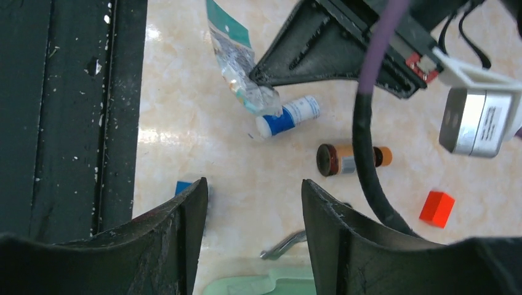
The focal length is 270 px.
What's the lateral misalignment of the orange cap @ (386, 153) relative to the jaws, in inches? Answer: About 7.0 in right.
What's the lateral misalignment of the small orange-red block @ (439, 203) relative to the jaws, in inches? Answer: About 10.8 in right.
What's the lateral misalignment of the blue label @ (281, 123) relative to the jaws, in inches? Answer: About 1.2 in right.
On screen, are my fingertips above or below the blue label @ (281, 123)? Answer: In the shot, the fingertips are below the blue label @ (281, 123).
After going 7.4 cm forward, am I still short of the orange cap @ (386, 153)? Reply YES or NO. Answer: YES
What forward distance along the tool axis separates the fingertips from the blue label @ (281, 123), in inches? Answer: 6.4 in or so.
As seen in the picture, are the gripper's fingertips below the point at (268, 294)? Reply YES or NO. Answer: NO.
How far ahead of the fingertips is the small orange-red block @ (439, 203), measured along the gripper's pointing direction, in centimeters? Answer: 11.3 cm along the approach axis.
